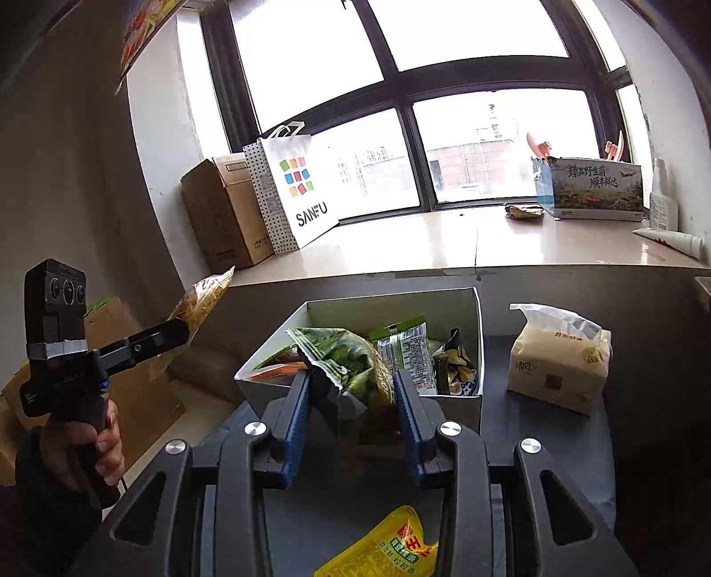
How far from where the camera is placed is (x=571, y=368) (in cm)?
23.3

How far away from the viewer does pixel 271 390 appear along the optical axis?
29.8 cm

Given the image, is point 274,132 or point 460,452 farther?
point 274,132

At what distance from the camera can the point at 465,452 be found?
0.065 meters

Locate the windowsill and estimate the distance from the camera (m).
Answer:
(467, 240), 0.525 m

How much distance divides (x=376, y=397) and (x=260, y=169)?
877 millimetres

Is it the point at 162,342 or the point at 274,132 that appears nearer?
the point at 162,342

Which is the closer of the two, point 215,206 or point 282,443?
point 282,443

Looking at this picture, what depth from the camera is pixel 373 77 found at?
74.1 cm

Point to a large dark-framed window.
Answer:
[445,89]

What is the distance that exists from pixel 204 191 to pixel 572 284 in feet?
3.306

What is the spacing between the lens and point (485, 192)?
0.817 m

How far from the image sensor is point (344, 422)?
105 mm

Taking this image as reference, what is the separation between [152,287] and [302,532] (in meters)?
1.201

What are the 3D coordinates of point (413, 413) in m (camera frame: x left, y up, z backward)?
(-0.021, -0.036, -0.085)

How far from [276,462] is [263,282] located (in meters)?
0.619

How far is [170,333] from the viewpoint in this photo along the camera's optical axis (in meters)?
0.154

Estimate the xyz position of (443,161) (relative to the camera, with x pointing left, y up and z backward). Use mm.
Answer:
(-327, 512, -824)

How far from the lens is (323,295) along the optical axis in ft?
1.879
